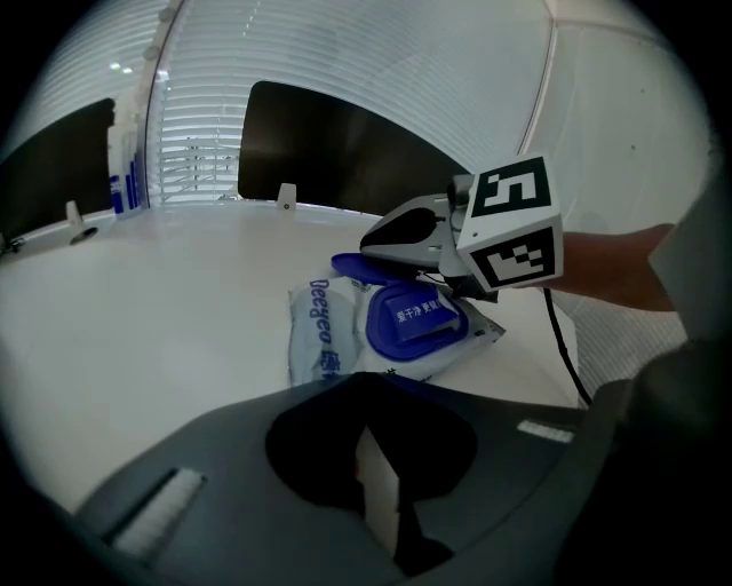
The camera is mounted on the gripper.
Who's closer to the camera, the wipes pack at column 326, row 335 or the spot at column 359, row 207?
Answer: wipes pack at column 326, row 335
Compare the depth of the spot at column 345, row 285 and the spot at column 344, row 212. Which is farther?
Answer: spot at column 344, row 212
Give the depth of the spot at column 291, row 223 relative to the camera. I need it in millimetres. Leave out the unit.
Answer: 281
How far does the camera sit from the spot at column 411, row 167, in millimetres? Leave out the unit.
Answer: 389
The spot at column 456, row 220 closer than 200 mm to the lens?
Answer: Yes
camera to the spot at column 229, row 253 distance pls
I need it in millimetres. Leave out the unit.
Answer: 171
What's the spatial distance between the spot at column 291, row 223 and the wipes pack at column 326, row 335, in millimetres? Leave out the unit.
Answer: 243
